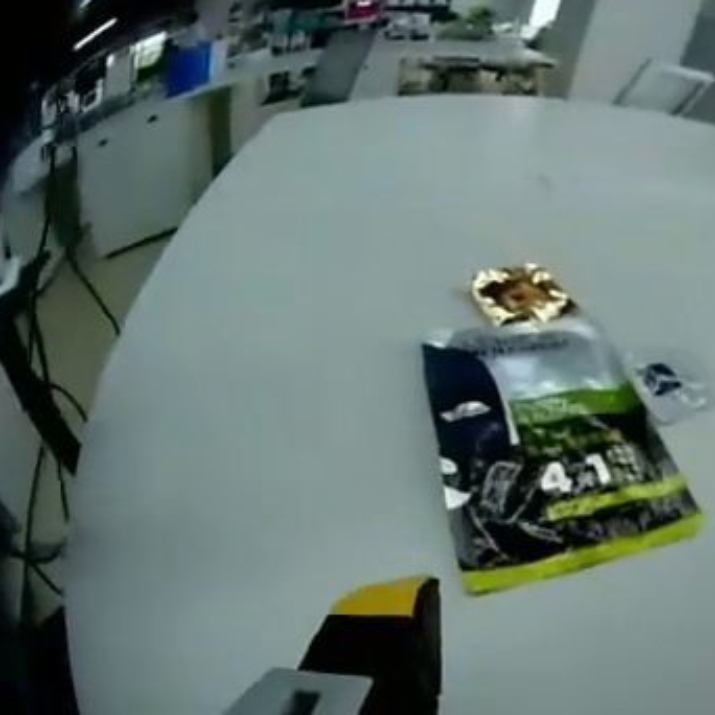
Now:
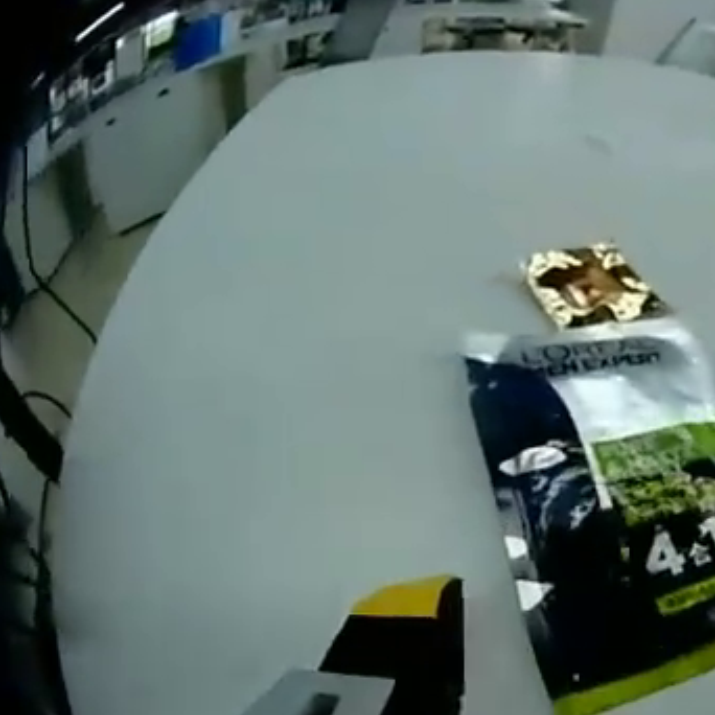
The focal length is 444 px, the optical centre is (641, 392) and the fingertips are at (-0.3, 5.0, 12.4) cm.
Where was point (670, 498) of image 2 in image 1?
[564, 440]
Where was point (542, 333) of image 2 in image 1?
[480, 328]
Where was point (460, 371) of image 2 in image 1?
[418, 356]
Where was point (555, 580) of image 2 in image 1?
[472, 492]
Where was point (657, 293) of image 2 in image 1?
[574, 301]
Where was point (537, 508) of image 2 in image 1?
[465, 442]
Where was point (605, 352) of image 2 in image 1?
[526, 341]
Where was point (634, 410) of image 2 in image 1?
[543, 380]
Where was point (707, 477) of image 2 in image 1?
[595, 427]
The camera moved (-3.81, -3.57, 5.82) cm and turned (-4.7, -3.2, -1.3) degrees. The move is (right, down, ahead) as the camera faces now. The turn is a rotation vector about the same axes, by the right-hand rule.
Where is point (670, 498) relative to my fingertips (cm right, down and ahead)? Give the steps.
In image 1: (564, 440)
Lens distortion: small
Corrected for the turn = (564, 440) rotated by (4.7, 3.2, 1.3) degrees = (589, 402)
Disparity in y = 402 - 498 = -96 px
Pixels from centre = 402 - 392 = 10 px
Depth = (focal length · move down - pixels from centre · move ahead) / disparity = (444 · (-3.57) - 10 · 5.82) / (-96) = (-1585.08 - 58.2) / (-96) = -1643.28 / (-96) = 17.1 cm
Right of the camera = (x - centre x) · depth / focal length = (670 - 641) · 17.1 / 444 = 1.1 cm
Down from the camera = (y - centre y) · depth / focal length = (498 - 392) · 17.1 / 444 = 4.1 cm
From the fingertips = (right, down, depth) - fingertips = (1.1, 4.1, 17.1) - (-0.3, 5.0, 12.4) = (1.4, -0.9, 4.7) cm
Between the fingers? no
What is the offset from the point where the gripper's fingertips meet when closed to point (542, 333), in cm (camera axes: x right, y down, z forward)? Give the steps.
In image 1: (480, 328)
Lens distortion: too large to triangulate
Depth by eye ≈ 20.7 cm
Right of the camera = (x - centre x) · depth / focal length = (542 - 641) · 20.7 / 444 = -4.6 cm
Down from the camera = (y - centre y) · depth / focal length = (333 - 392) · 20.7 / 444 = -2.8 cm
From the fingertips = (right, down, depth) - fingertips = (-4.6, -2.8, 20.7) - (-0.3, 5.0, 12.4) = (-4.3, -7.8, 8.3) cm
Between the fingers? no
